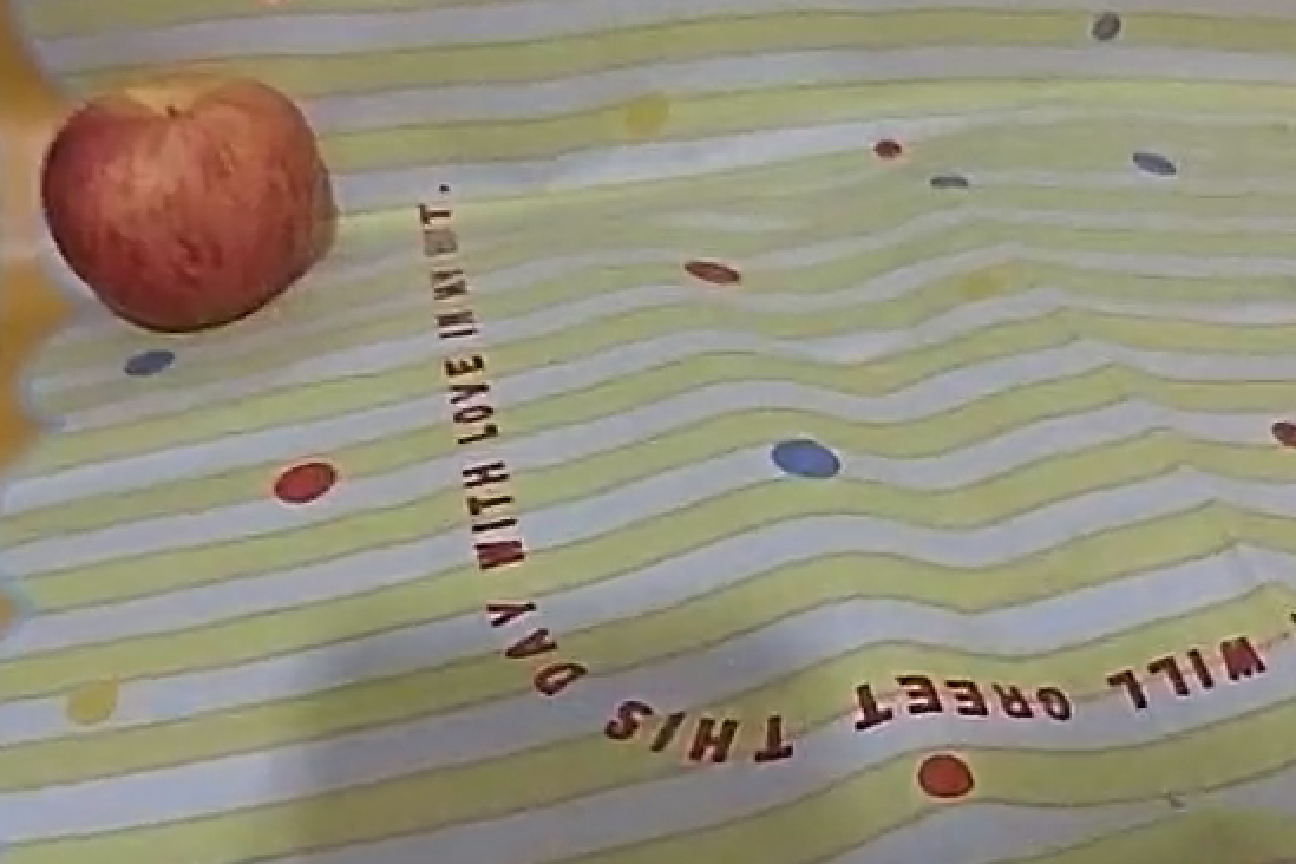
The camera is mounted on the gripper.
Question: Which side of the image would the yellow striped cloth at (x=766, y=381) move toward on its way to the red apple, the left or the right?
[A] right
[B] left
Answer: [B]

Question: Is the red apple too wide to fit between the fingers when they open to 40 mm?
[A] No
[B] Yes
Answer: [B]

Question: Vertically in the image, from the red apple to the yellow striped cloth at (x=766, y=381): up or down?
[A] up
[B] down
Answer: [B]

